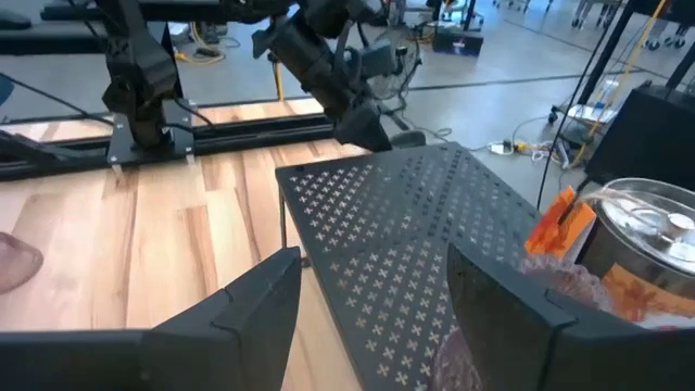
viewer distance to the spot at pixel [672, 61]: 3.9 metres.
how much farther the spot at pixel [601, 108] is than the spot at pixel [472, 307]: 2.6 metres.
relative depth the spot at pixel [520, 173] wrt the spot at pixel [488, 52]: -1.8 metres.
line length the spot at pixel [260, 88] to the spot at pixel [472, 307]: 3.2 metres.
